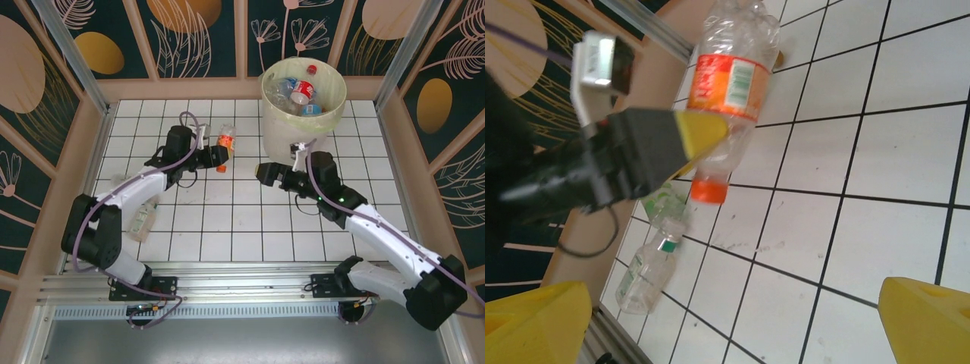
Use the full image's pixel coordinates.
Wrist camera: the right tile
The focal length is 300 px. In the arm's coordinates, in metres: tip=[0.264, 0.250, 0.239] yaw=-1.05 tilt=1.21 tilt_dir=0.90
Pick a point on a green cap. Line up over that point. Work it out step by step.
Green cap: pixel (668, 246)
Where the gripper would land: (944, 344)
Gap right in the picture ≈ -0.330 m
Gap up in the picture ≈ 0.165 m
Picture right, in the arm's axes = (cos(yaw), sin(yaw)) = (cos(-1.05), sin(-1.05)) = (0.498, -0.867)
Picture up, in the arm's axes = (-sin(yaw), cos(yaw)) = (0.867, 0.498)
Move = gap right × picture right + gap up × picture up = -0.330 × (0.498, -0.867) + 0.165 × (0.867, 0.498) = (-0.021, 0.368) m
Target = tip + move = (0.264, 0.250) + (-0.021, 0.368) = (0.243, 0.618) m
Length of the move = √((-0.021)² + 0.368²) = 0.369 m
Lined up to begin with (within 0.02 m)? 0.369 ≥ 0.02, so no
